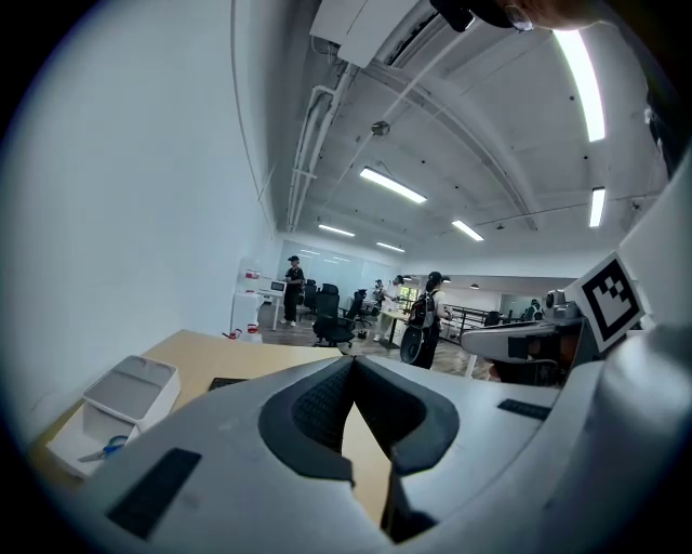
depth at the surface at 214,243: 1.00 meters.
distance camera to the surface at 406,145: 2.17 meters.
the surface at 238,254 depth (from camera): 1.64 meters.
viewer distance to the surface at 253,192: 1.59 meters.
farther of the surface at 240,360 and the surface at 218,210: The surface at 218,210.
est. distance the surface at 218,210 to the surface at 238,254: 0.81 meters.
